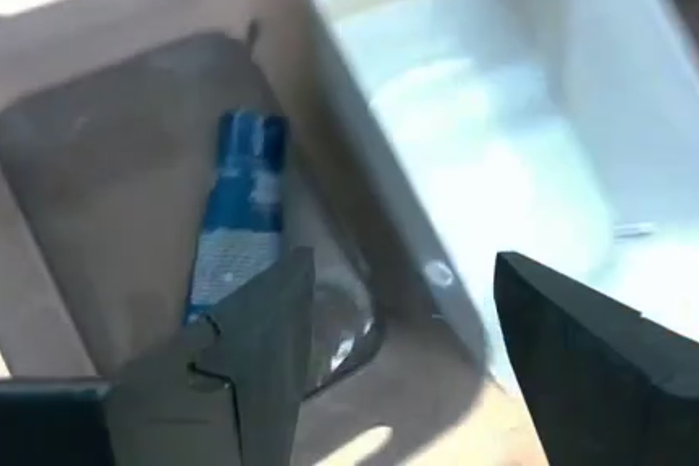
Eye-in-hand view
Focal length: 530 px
Q1. How far left/right, up/down and in/out from the fingertips is the dark bin at [80, 94] in inches? Roughly is fine.
A1. Left: 5 inches, up: 0 inches, forward: 5 inches

